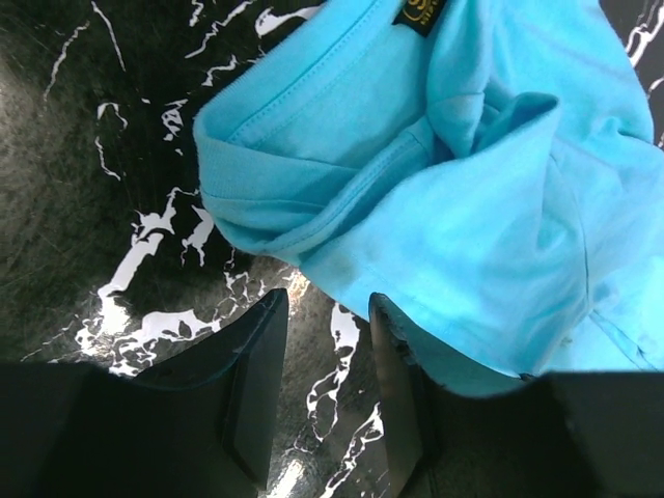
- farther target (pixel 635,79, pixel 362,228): pixel 635,79
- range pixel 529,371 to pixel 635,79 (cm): 17
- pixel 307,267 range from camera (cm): 15
